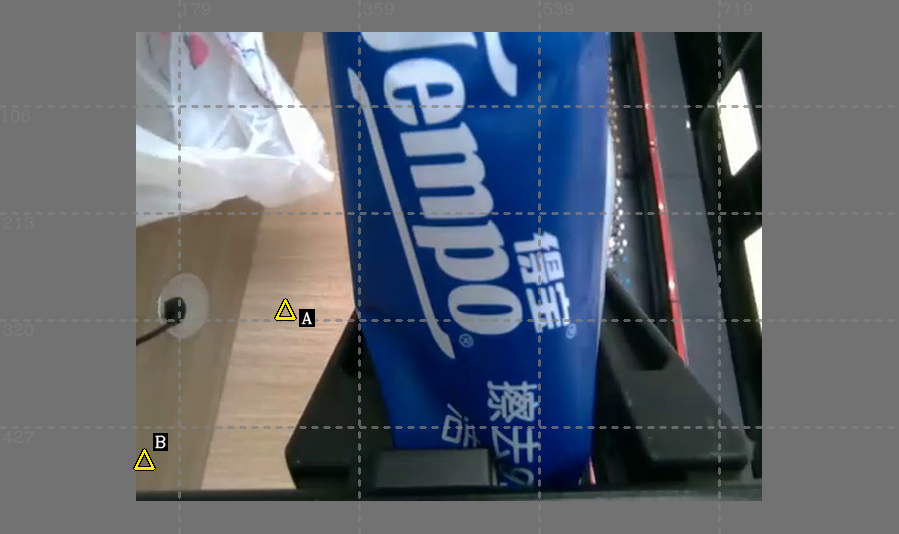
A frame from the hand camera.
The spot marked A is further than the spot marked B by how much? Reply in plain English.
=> About 12.1 centimeters further away.
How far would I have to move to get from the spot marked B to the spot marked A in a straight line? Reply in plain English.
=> Estimated: 16.8 centimeters.
